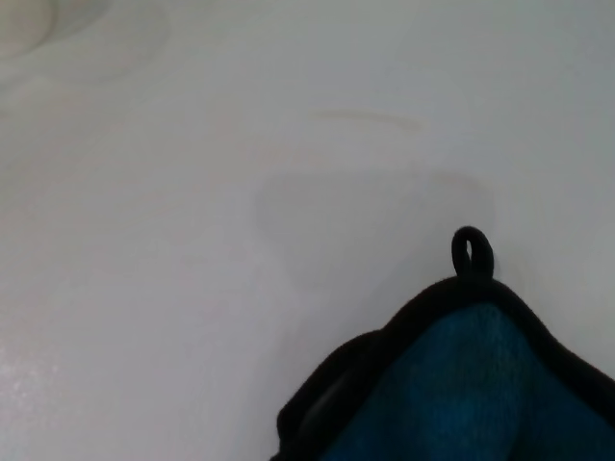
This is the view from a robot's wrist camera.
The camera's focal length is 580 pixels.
1. how far is it pixel (25, 378) to pixel (52, 35)
Use centimetres. No need to be exact.
They're about 21 cm apart.
2. Tell me: pixel (52, 35) or pixel (85, 151), which is nearer the camera?
It's pixel (85, 151).
3. So how far away from us is pixel (25, 378) in this picture in centimetres? No need to be exact.
23 cm.
